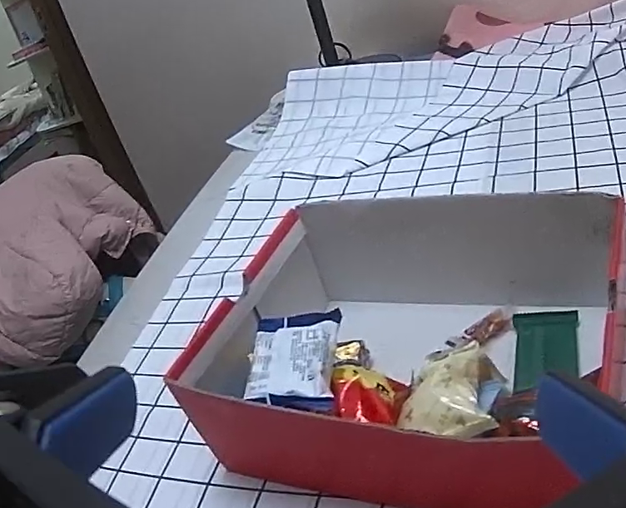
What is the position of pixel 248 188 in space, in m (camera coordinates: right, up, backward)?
(-0.089, 0.090, -0.850)

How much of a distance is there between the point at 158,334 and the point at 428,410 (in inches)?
14.57

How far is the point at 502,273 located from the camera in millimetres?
497

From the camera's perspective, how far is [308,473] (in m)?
0.405

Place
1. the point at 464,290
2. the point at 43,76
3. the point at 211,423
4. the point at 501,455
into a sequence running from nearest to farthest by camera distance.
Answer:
the point at 501,455
the point at 211,423
the point at 464,290
the point at 43,76

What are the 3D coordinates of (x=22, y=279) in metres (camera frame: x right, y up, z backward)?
(-0.547, -0.052, -1.081)

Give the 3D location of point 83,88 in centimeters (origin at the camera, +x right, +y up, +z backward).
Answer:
(-111.2, 78.8, -277.8)

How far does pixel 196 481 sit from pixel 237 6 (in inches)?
39.30

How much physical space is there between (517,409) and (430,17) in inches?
36.85

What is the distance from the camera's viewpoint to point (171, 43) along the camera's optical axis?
1.280m

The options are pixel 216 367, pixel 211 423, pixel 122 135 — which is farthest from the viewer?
pixel 122 135

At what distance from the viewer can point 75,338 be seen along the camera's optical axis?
1130 millimetres

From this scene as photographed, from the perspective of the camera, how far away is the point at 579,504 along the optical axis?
0.212 ft

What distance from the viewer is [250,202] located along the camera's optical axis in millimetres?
825

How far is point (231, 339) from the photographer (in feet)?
1.532

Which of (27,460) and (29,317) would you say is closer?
(27,460)

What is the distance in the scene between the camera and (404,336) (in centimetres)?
52.8

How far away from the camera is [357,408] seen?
1.296 feet

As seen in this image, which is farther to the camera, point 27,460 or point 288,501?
point 288,501

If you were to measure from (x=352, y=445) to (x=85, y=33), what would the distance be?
128.6cm

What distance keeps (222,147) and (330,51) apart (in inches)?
17.63

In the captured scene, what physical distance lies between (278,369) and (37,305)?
0.807 m

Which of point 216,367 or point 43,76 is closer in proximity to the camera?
point 216,367
